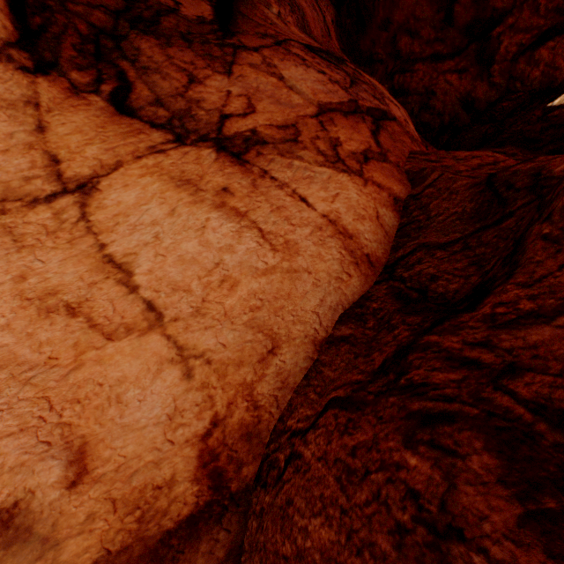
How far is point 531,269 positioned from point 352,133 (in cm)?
308

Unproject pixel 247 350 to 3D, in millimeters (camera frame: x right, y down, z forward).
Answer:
(-340, 667, 2756)

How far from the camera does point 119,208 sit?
2.79m

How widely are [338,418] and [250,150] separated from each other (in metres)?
3.00

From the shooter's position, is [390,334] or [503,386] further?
[390,334]

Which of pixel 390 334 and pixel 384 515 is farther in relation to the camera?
pixel 390 334

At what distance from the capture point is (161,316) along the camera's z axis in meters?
2.61

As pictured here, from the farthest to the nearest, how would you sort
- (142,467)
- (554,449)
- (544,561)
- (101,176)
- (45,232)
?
1. (101,176)
2. (45,232)
3. (142,467)
4. (554,449)
5. (544,561)

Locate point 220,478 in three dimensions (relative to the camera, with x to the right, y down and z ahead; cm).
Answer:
(-57, 183, 263)

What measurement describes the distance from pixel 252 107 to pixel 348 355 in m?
3.38

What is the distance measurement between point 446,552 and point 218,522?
7.58 ft

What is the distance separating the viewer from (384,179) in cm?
375

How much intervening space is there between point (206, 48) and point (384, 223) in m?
3.74

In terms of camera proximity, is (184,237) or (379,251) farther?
(379,251)

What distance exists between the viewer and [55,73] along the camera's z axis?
3.20 meters

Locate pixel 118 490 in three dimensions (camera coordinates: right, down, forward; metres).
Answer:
(-1.37, 1.75, 2.37)

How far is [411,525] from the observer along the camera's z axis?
1.16 metres

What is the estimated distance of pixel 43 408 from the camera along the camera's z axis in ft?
7.40

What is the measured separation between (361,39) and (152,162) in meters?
12.4

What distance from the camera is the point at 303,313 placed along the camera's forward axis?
9.62 ft

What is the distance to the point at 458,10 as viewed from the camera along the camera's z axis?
29.5 ft

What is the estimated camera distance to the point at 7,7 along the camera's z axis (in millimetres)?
3035

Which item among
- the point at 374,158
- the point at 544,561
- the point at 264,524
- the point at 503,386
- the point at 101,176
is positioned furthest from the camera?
the point at 374,158
